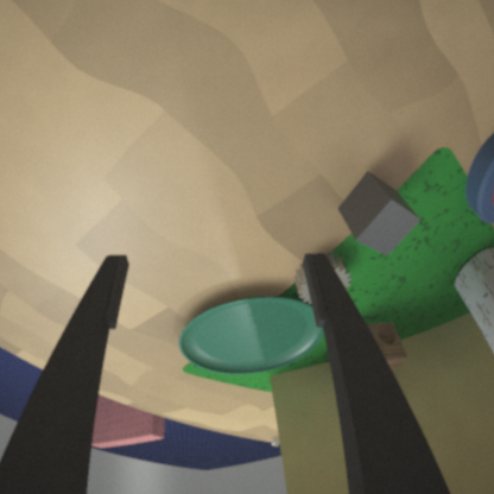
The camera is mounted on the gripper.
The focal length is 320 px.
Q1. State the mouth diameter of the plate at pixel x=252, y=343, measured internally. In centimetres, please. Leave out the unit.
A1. 14.0

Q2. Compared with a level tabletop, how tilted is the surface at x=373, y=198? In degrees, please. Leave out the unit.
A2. 90

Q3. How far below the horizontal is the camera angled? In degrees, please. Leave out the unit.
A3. 47

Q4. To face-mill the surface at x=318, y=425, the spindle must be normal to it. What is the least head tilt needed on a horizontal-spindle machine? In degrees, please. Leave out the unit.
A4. 0

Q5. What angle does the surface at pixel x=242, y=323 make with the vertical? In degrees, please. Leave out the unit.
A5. 90

